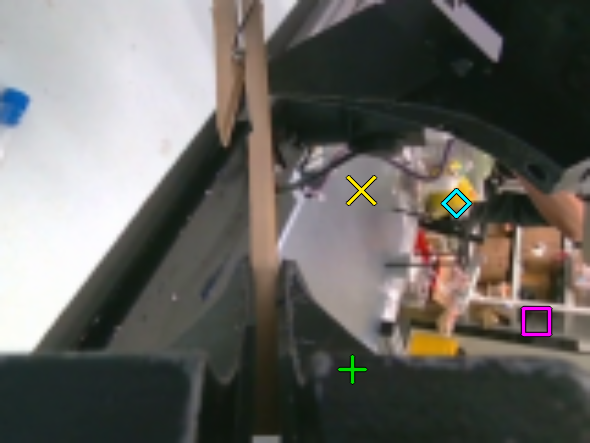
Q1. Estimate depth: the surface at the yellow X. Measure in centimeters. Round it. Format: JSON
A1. {"value_cm": 73}

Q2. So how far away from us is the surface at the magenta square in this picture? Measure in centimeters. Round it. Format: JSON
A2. {"value_cm": 403}

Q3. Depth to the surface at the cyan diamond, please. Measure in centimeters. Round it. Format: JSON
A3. {"value_cm": 95}

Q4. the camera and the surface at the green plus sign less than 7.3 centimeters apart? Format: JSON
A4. {"value": true}

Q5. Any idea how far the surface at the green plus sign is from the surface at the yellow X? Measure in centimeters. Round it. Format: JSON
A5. {"value_cm": 71}

